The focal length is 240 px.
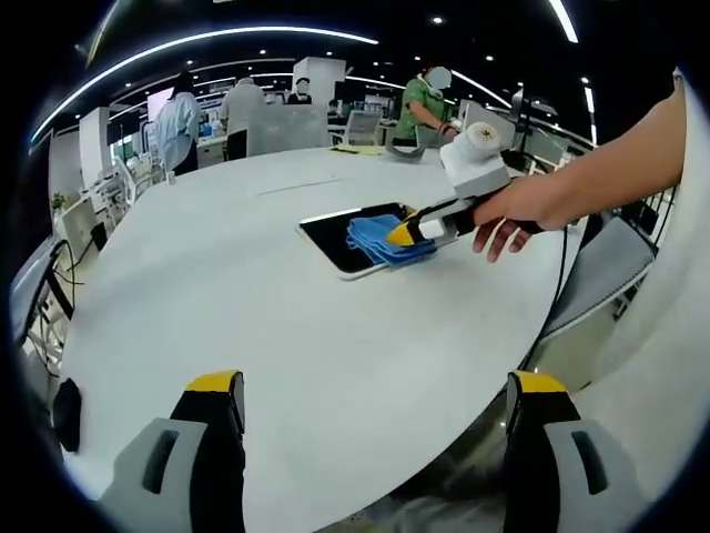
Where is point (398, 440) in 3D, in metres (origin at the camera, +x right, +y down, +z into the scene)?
(0.024, 0.129, 0.145)

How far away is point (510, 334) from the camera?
0.232 meters

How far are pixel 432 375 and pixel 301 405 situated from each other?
0.383ft

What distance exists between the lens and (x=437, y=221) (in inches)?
10.27

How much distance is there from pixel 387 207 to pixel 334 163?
446 millimetres

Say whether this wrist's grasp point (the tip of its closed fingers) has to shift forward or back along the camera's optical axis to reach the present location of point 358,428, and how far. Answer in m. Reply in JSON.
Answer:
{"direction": "forward", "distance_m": 0.027}

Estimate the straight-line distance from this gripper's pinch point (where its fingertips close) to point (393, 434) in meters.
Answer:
0.082

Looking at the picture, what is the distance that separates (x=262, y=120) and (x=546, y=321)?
138.1cm

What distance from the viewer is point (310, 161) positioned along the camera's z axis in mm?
820

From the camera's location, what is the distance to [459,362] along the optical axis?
8.05 inches

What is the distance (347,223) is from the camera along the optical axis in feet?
1.309

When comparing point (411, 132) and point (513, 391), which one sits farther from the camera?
point (411, 132)

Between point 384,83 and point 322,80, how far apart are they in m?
1.609

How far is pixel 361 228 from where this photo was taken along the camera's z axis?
13.74 inches

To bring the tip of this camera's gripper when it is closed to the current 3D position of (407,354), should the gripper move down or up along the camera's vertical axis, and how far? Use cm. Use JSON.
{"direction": "down", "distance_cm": 2.8}

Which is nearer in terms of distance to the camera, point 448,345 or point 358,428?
point 358,428

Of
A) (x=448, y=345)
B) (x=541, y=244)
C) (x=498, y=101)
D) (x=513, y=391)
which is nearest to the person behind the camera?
(x=513, y=391)

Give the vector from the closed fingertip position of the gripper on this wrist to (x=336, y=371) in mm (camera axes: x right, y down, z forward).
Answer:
(-24, 37, 67)

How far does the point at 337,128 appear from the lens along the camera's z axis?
293.3 cm

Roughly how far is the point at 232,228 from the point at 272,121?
98.4 centimetres

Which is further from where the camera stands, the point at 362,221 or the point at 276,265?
the point at 362,221

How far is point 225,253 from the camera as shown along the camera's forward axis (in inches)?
12.37

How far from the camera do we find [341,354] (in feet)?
0.674

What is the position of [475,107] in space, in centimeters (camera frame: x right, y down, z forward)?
(61.1, -92.5, 98.2)

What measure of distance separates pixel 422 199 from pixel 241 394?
1.806ft

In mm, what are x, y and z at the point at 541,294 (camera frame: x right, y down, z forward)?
(275, 37, 294)

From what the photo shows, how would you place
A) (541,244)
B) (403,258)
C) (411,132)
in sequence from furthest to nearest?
(411,132) → (541,244) → (403,258)
